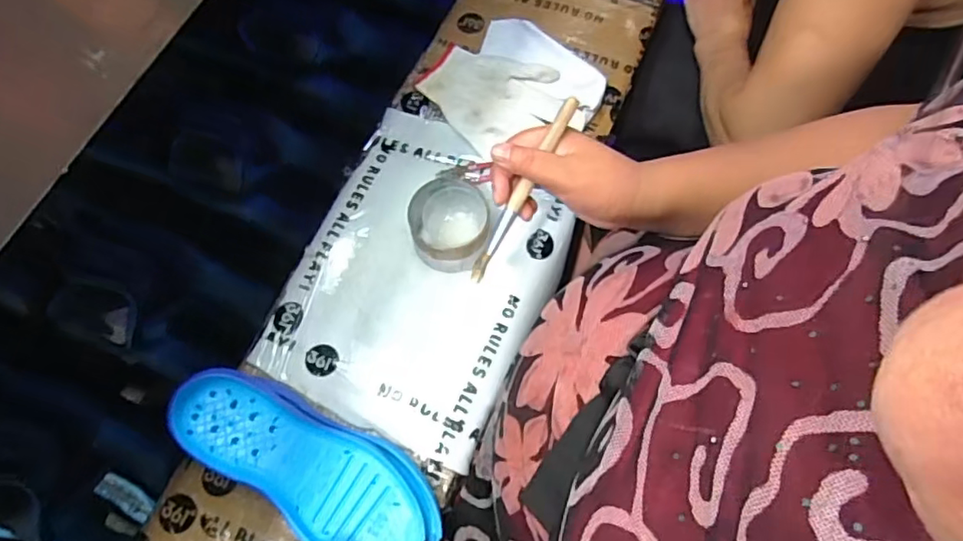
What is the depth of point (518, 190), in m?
0.435
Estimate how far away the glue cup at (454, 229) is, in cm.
60.6
